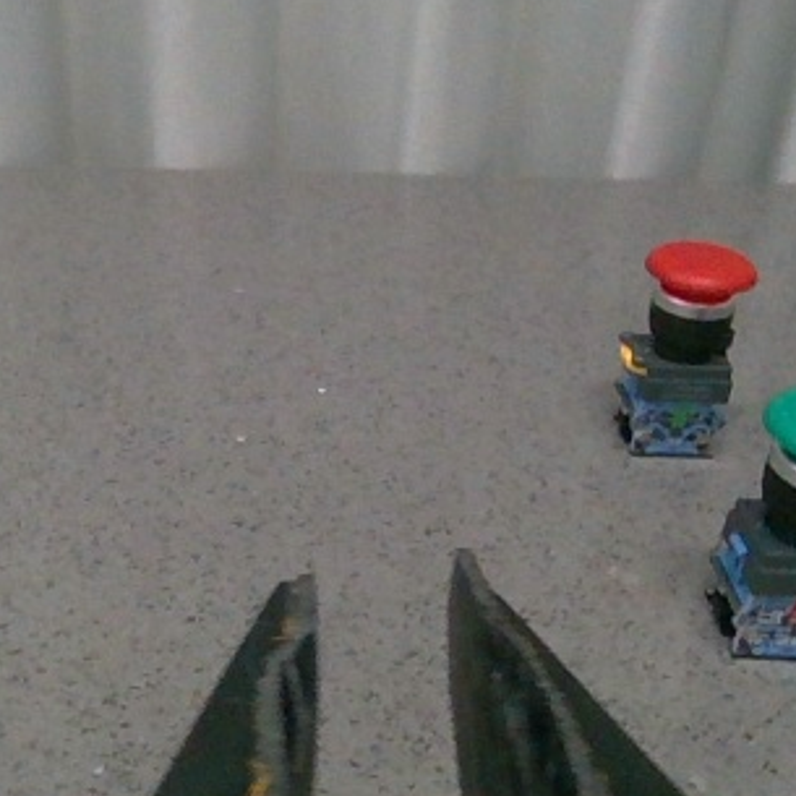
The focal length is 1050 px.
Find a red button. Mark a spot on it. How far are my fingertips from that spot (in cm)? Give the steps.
Where the fingertips would meet: pixel (373, 570), depth ≈ 10.2 cm
Red button: pixel (700, 272), depth ≈ 36.1 cm
Ahead = object depth - fingertip depth = 36.1 - 10.2 = 25.9 cm
Right of the fingertips ≈ 14.0 cm
Down from the fingertips ≈ -5.6 cm
Distance = √(ahead² + right² + down²) = √(25.9² + 14.0² + (-5.6)²) = 30.0 cm
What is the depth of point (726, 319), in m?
0.366
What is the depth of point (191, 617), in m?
0.315
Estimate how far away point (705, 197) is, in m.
0.663
